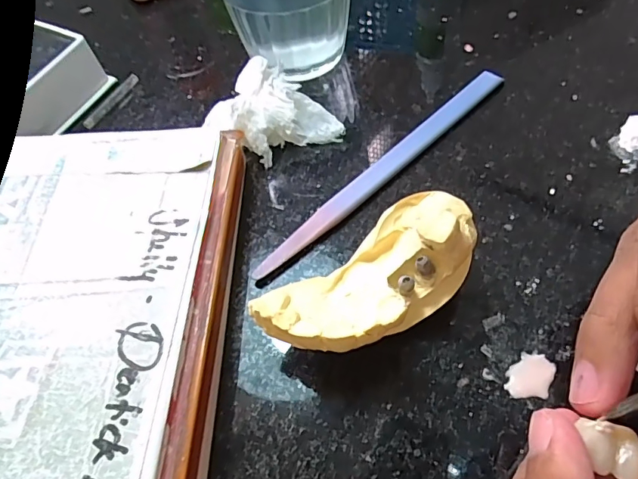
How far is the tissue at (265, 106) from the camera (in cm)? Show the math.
Edges: (244, 67), (339, 140)
Physical size ≈ 5.0 cm
Size in the image = √((339 - 244)² + (140 - 67)²) = 120 px
Focal length ≈ 470 px
Depth = focal length · physical size / size in the image = 470 · 5.0 / 120 = 19.6 cm
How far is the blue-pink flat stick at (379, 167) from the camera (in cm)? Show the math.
Edges: (253, 279), (498, 75)
Physical size ≈ 12.5 cm
Size in the image = √((498 - 253)² + (279 - 75)²) = 319 px
Depth = focal length · physical size / size in the image = 470 · 12.5 / 319 = 18.4 cm
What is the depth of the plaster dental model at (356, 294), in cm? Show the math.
Edges: (272, 338), (468, 206)
Physical size ≈ 7.1 cm
Size in the image = √((468 - 272)² + (338 - 206)²) = 236 px
Depth = focal length · physical size / size in the image = 470 · 7.1 / 236 = 14.1 cm
